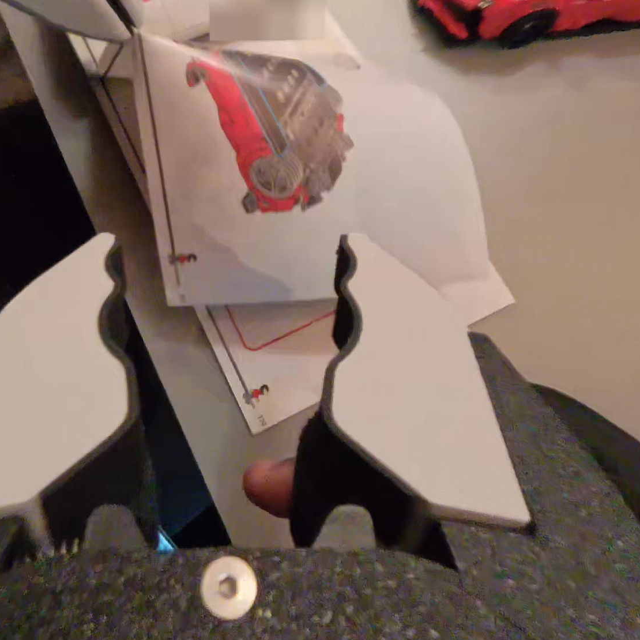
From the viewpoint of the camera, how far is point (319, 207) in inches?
6.84

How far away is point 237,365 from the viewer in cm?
19.4

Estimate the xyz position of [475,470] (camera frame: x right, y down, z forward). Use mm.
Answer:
(21, 20, 75)

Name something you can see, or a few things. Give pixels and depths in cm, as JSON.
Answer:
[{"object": "page", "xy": [391, 169], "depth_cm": 18.2}]

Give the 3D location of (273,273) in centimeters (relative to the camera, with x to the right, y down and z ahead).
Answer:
(-2.0, -2.0, 18.0)

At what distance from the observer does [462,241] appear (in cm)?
20.7

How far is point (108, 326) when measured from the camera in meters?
0.09

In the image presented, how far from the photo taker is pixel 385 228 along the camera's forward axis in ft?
0.62

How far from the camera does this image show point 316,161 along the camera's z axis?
0.550 feet

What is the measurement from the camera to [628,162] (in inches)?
9.64

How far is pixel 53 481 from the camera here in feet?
0.20
